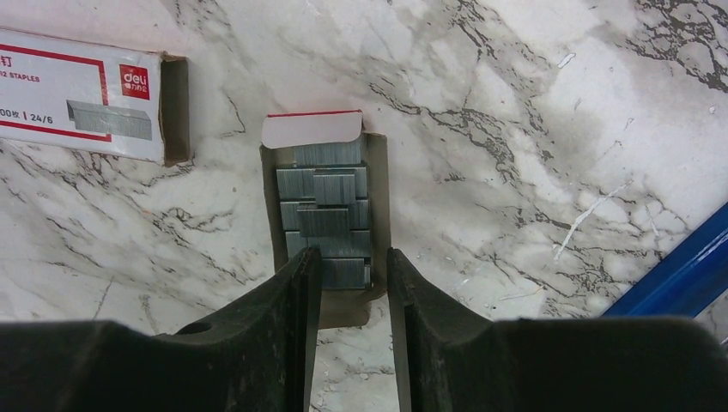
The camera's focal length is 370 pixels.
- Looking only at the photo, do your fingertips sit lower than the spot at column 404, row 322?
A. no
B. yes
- A.
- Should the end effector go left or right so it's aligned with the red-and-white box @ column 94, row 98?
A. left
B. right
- A.
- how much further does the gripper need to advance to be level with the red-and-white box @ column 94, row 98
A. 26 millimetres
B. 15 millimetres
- A.
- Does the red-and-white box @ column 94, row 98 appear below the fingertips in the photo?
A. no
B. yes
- A.
